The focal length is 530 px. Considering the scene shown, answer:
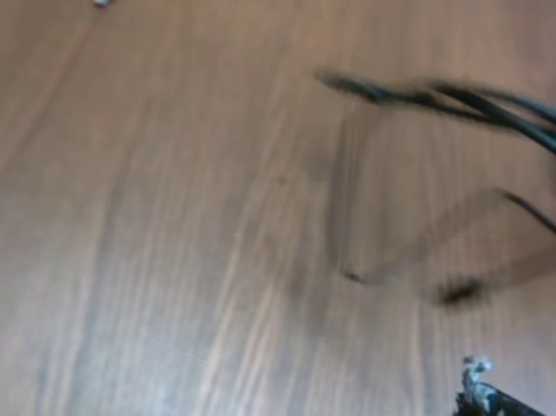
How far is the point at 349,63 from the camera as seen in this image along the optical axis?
22.83 inches

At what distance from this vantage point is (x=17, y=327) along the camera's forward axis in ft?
1.289

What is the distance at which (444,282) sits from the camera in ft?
1.601

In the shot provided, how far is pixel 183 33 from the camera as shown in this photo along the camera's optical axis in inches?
21.84

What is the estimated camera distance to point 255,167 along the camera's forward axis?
500 mm

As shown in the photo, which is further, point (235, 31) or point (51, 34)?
point (235, 31)

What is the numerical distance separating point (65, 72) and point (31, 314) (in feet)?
0.809

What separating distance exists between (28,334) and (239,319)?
0.555ft

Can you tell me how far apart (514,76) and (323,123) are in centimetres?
23.6

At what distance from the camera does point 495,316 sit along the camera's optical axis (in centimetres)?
48.4

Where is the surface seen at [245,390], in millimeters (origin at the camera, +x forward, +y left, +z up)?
(411, 26, -144)

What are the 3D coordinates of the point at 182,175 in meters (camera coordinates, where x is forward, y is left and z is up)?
(0.481, 0.089, 0.030)

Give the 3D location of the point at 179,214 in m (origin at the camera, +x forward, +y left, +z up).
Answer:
(0.464, 0.089, -0.006)

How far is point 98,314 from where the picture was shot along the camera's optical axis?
0.411 m

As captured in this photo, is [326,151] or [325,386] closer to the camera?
[325,386]

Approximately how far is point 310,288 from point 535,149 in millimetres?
294

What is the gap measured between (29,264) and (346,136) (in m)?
0.320

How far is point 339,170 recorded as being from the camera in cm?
51.8

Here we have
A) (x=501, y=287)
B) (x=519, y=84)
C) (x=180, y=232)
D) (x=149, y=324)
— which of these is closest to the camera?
(x=149, y=324)

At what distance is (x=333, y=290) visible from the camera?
0.462 m

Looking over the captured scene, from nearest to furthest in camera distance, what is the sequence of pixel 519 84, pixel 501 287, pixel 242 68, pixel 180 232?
pixel 180 232 < pixel 501 287 < pixel 242 68 < pixel 519 84

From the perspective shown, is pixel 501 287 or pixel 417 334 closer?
pixel 417 334

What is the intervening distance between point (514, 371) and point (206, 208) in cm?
29.5
